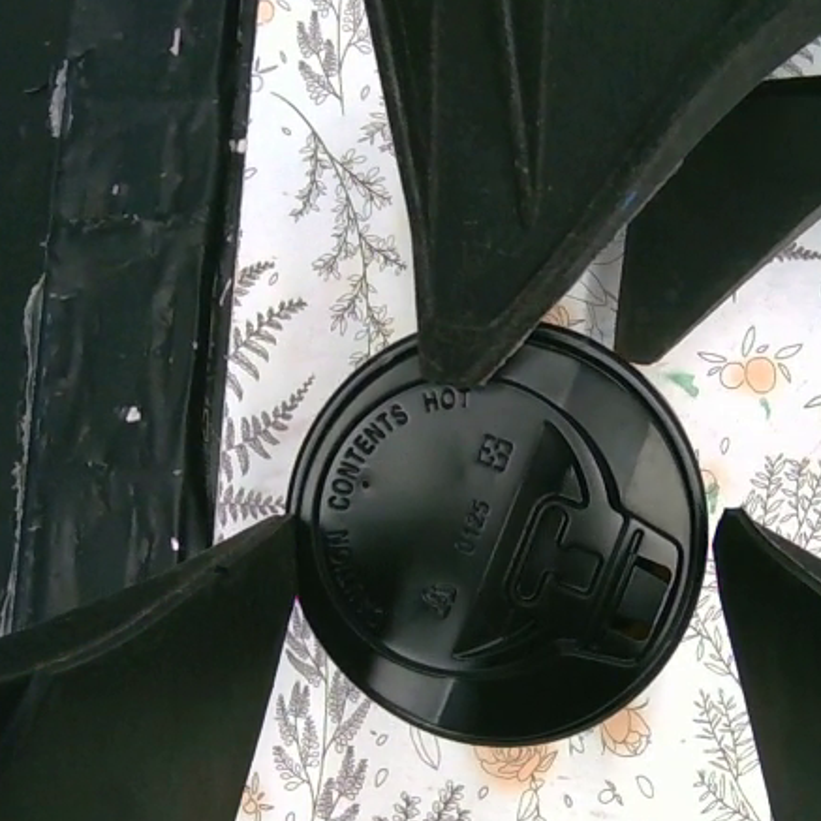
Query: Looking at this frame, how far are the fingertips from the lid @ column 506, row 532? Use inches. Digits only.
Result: 0.3
